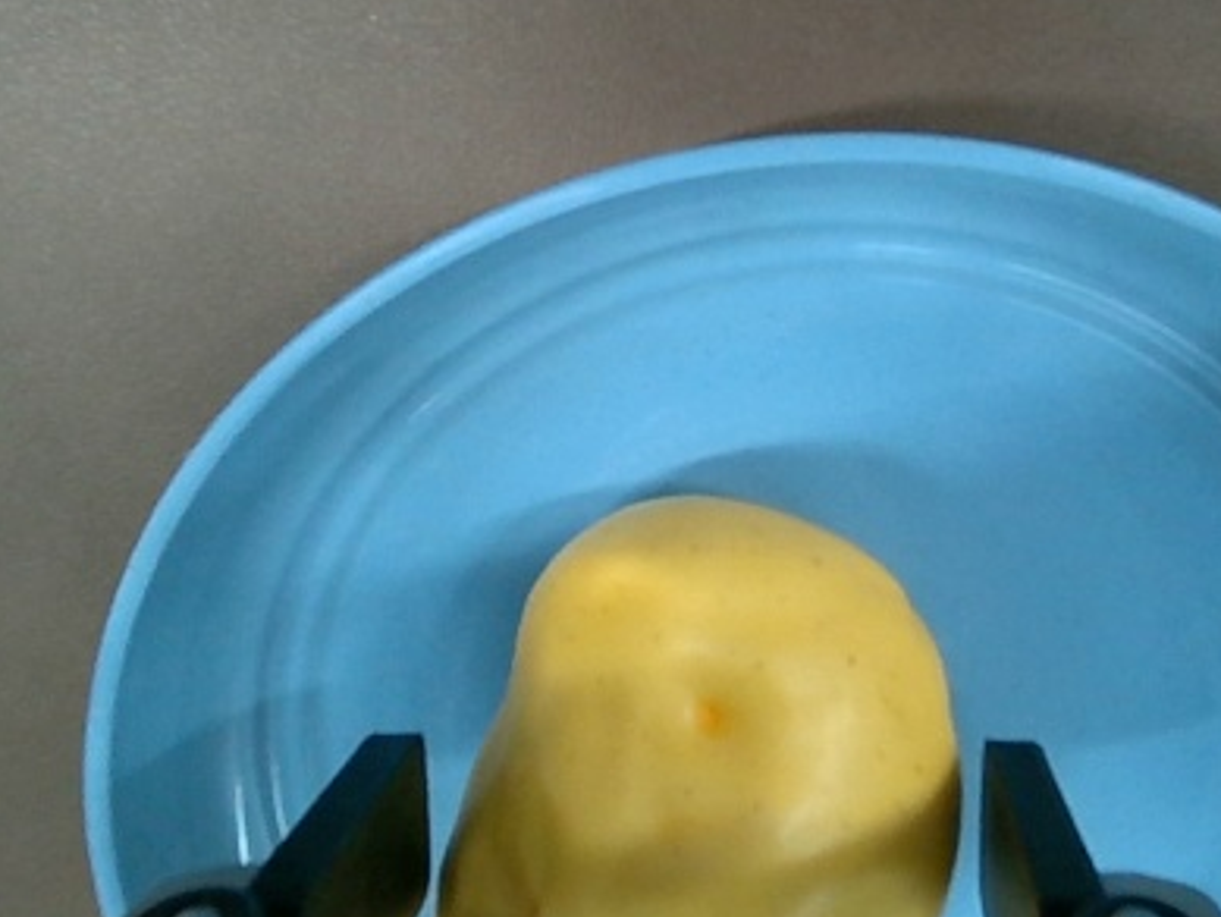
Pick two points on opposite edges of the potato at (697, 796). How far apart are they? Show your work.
Actual size ≈ 5.7 cm
Edges: (469, 796), (958, 796)
Size in the image = 958 - 469 = 489 px
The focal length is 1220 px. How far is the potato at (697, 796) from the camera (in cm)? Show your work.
Distance = focal length · actual size / size in the image = 1220 · 5.7 / 489 = 14.2 cm
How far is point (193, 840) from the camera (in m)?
0.17
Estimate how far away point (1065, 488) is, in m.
0.16
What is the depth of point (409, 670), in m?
0.17
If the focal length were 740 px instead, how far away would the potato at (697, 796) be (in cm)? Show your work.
Distance = focal length · actual size / size in the image = 740 · 5.7 / 489 = 8.6 cm
